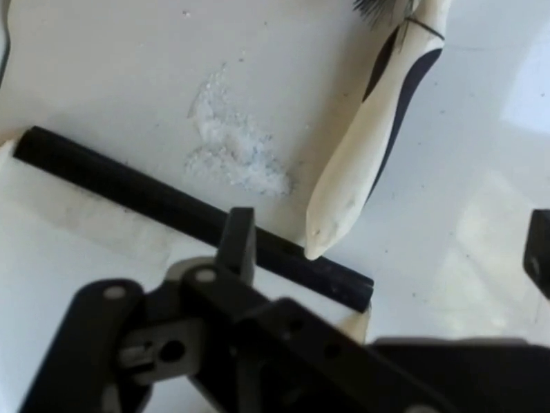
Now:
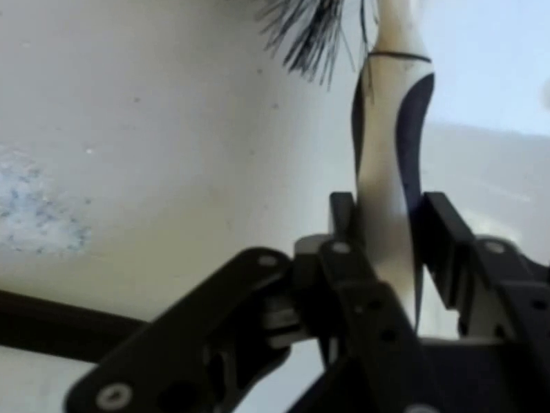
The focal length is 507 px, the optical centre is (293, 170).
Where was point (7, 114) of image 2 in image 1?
[259, 94]
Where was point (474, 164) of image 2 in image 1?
out of view
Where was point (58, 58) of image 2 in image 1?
[299, 59]
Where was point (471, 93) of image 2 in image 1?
out of view
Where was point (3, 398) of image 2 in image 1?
hidden
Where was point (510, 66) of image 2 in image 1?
out of view
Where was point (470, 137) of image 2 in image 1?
out of view
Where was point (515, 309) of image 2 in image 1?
on the gripper
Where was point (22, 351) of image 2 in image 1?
hidden
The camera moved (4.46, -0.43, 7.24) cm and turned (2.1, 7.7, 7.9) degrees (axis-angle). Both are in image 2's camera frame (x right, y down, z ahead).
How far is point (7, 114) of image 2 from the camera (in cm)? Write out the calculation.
Same point in image 1: (259, 94)
Lens distortion: small
With the camera's turn undone = (259, 94) rotated by (-2.1, -7.7, -7.9) degrees = (181, 122)
Shift in x = 181 - 7 = 174 px
Pixels from centre = 181 - 293 = -112 px
Depth = (focal length * move right - pixels from centre * move ahead) / shift = (507 * 4.46 - (-112) * 7.24) / 174 = (2261.22 - (-810.88)) / 174 = 3072.1 / 174 = 17.7 cm
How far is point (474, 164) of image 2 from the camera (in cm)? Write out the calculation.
Same point in image 1: out of view, so can't triangulate
Depth: about 22.9 cm
